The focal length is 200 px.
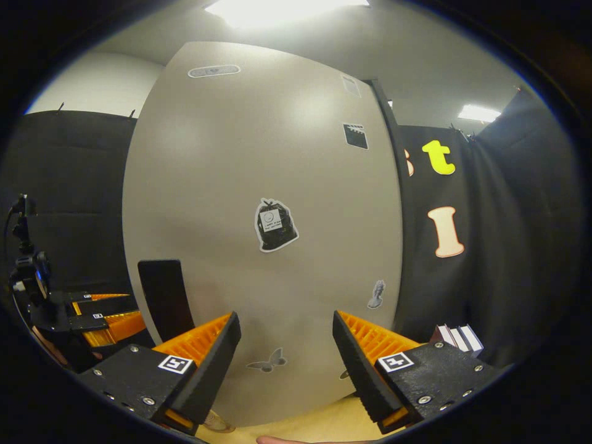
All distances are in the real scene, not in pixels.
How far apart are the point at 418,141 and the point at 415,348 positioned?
1.092 metres

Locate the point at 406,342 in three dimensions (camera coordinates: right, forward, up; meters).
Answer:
(0.061, 0.075, -0.073)

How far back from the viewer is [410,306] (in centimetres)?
67.3

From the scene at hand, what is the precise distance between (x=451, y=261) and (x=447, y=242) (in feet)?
0.325

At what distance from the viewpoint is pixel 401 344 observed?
75 millimetres

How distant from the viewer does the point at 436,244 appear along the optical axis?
2.276ft

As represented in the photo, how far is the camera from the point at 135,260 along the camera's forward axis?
99 millimetres

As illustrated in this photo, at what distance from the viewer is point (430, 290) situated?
0.656 meters

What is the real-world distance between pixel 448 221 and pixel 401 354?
89.4cm

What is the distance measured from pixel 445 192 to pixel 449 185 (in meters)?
0.058

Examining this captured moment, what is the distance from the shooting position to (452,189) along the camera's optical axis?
2.331ft

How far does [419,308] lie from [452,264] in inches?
10.02

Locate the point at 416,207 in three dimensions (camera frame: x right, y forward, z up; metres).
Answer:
(0.536, 0.762, 0.076)

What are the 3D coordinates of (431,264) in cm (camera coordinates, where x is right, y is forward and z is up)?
(58.2, 68.1, -20.0)

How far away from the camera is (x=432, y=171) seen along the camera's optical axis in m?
0.763

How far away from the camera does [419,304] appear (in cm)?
66.0

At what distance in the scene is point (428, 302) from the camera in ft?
2.117
